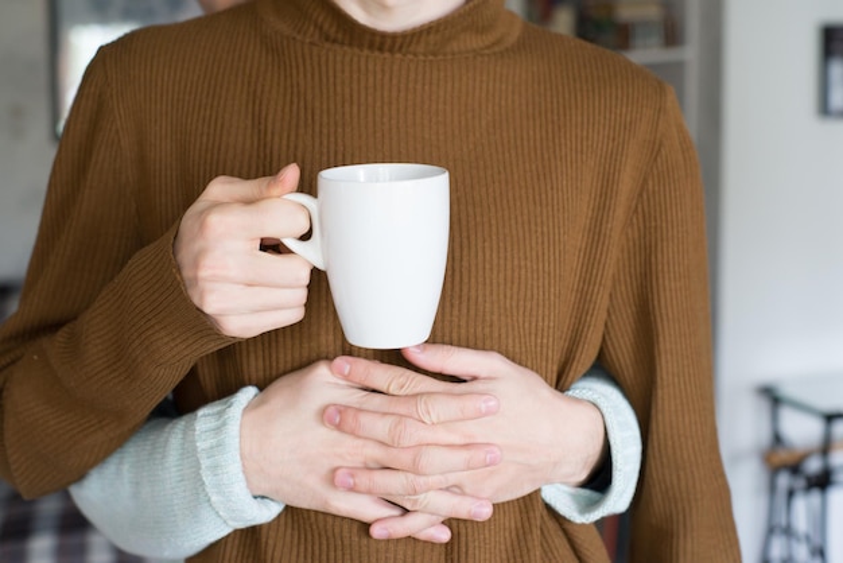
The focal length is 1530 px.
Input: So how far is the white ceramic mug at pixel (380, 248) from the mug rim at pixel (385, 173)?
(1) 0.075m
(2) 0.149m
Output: (1) 0.075m
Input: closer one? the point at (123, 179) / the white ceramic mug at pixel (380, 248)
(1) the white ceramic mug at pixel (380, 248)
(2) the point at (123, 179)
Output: (1) the white ceramic mug at pixel (380, 248)
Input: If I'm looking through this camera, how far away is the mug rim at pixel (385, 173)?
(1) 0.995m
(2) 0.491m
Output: (1) 0.995m
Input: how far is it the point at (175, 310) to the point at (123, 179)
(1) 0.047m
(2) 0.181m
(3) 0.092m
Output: (2) 0.181m
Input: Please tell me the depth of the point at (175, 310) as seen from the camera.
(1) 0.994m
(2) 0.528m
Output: (1) 0.994m
